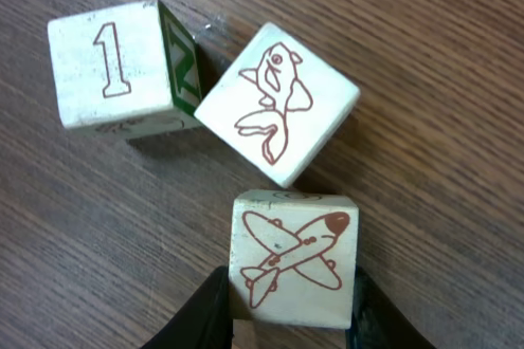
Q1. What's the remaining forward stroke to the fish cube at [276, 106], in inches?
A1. approximately 0.4 in

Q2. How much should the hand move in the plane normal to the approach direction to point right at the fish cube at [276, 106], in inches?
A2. left: 0.1 in, up: 1.9 in

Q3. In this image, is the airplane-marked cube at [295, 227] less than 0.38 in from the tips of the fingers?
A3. no

